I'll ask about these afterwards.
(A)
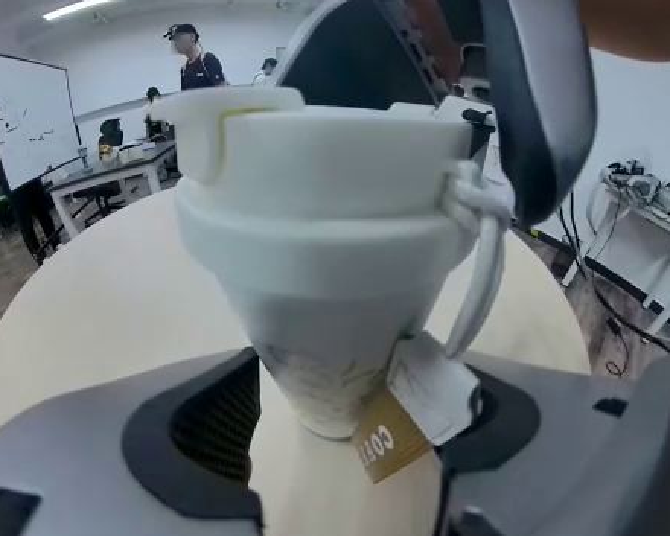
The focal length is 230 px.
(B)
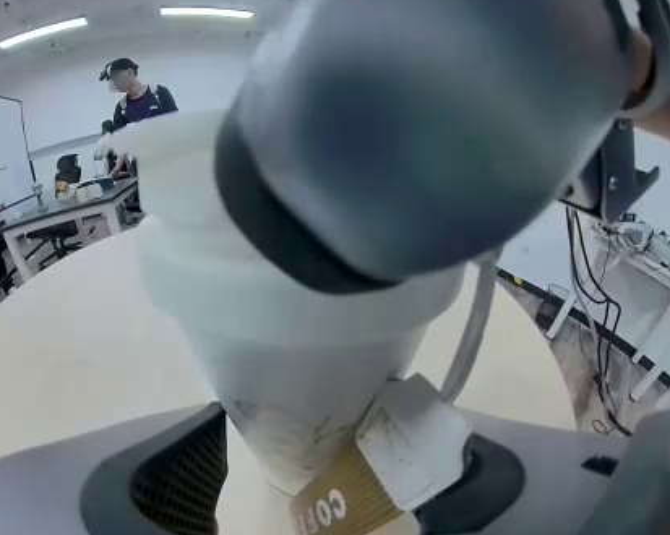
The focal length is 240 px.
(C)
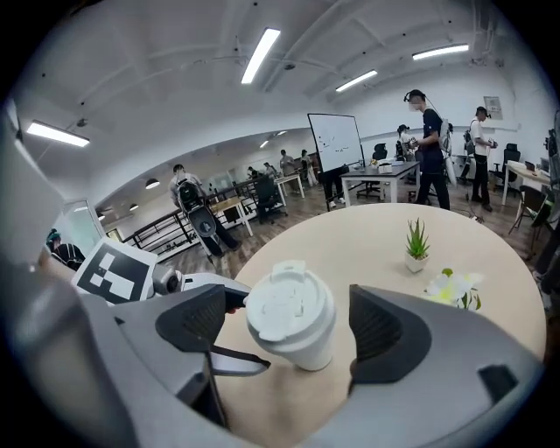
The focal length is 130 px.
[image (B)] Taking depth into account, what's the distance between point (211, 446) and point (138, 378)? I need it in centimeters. roughly 19.4 centimetres
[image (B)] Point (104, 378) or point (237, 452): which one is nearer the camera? point (237, 452)
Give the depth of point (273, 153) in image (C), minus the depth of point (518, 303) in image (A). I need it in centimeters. 396.3 centimetres
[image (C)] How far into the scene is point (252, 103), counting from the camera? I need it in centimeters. roughly 267.8 centimetres
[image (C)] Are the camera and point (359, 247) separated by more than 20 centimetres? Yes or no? yes
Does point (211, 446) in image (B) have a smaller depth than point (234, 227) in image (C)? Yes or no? yes
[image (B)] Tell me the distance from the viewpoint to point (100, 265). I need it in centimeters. roughly 39.9 centimetres
